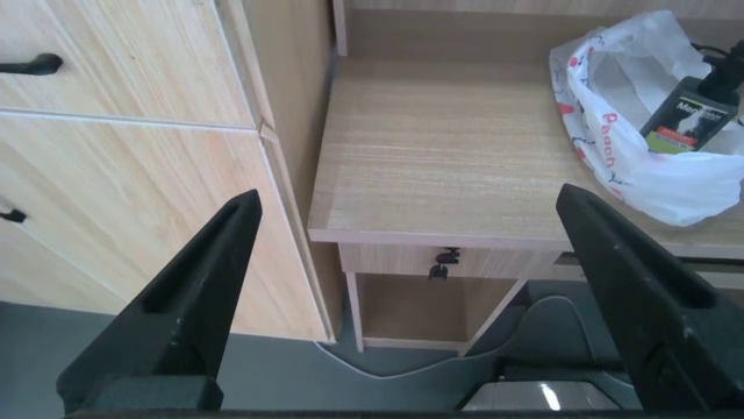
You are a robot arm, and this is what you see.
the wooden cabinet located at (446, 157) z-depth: 49.9 cm
